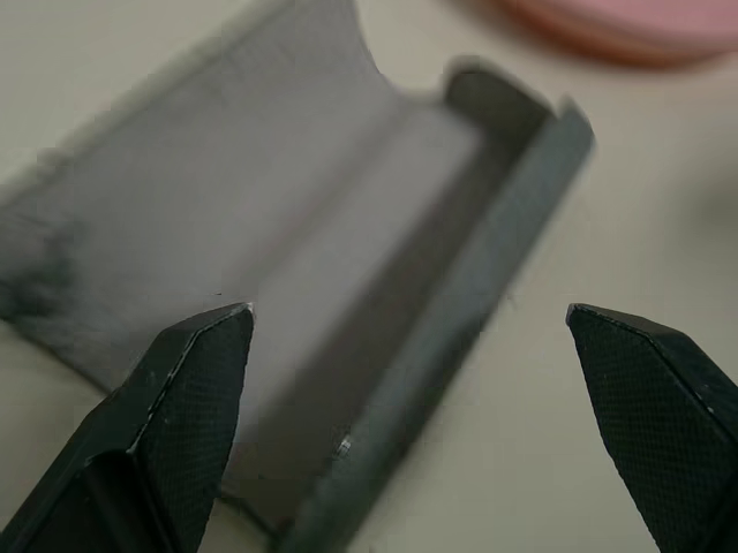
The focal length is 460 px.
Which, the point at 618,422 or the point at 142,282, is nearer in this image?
the point at 618,422

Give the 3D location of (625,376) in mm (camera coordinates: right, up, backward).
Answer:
(45, -17, -79)

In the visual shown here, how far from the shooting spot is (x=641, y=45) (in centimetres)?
19.3

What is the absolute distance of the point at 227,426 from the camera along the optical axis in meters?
0.083

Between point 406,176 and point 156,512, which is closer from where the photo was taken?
point 156,512

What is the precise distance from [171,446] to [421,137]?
14.5 cm

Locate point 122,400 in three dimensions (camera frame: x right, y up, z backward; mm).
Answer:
(-34, -17, -62)

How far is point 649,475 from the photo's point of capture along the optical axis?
0.072 metres

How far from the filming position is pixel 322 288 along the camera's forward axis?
5.71 inches

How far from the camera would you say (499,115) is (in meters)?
0.165

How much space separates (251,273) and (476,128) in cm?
10.2

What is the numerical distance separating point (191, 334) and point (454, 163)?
12.7cm

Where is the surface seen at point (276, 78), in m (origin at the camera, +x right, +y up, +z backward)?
(-0.037, 0.079, -0.180)

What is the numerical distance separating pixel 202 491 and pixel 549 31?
21.9 cm

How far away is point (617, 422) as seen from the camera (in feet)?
0.270

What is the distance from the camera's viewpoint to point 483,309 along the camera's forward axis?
11.5 centimetres

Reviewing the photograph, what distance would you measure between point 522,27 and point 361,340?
168 millimetres

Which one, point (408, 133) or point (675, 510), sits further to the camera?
point (408, 133)

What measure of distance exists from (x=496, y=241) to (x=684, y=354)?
60 millimetres

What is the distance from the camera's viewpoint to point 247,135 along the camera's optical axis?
0.551 feet

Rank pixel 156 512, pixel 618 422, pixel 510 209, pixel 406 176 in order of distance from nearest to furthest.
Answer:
pixel 156 512 < pixel 618 422 < pixel 510 209 < pixel 406 176

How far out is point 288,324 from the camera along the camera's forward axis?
0.138 meters

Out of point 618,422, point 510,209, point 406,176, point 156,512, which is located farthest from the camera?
point 406,176
